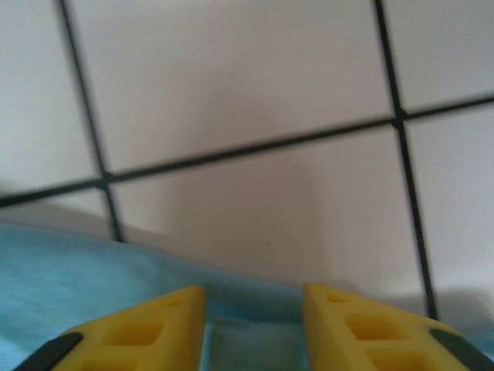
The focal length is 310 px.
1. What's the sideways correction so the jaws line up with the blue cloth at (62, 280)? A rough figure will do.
left by 6 centimeters
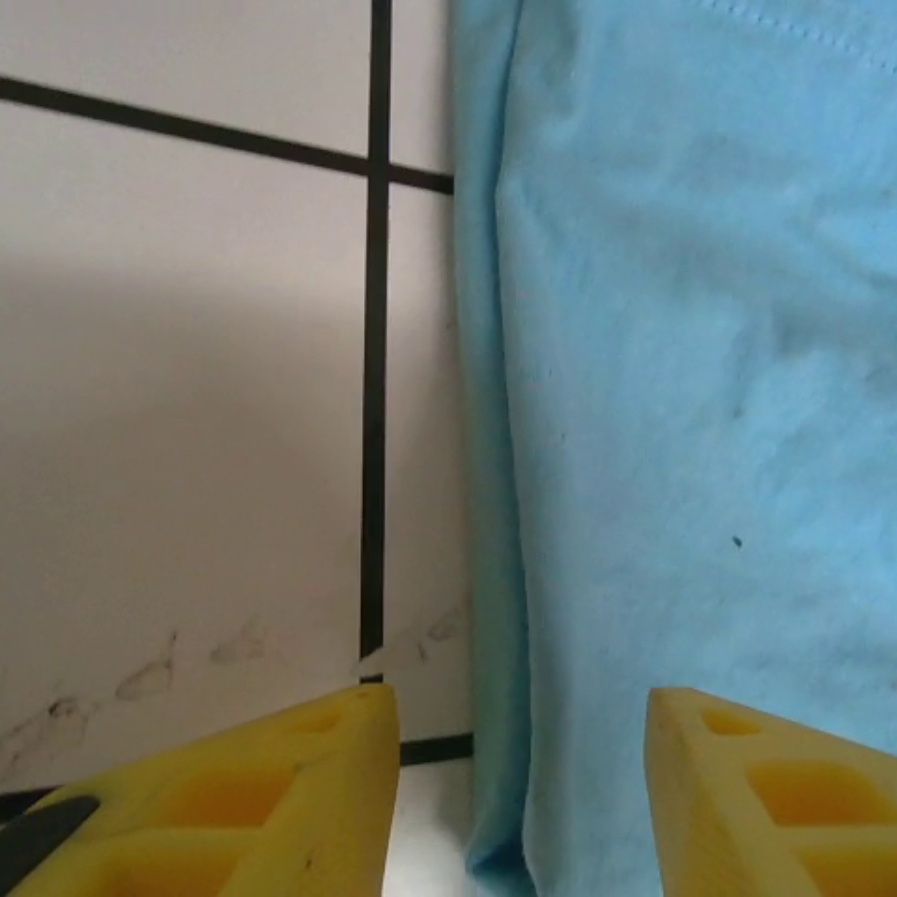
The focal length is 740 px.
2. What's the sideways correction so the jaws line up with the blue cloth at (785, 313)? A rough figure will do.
right by 6 centimeters
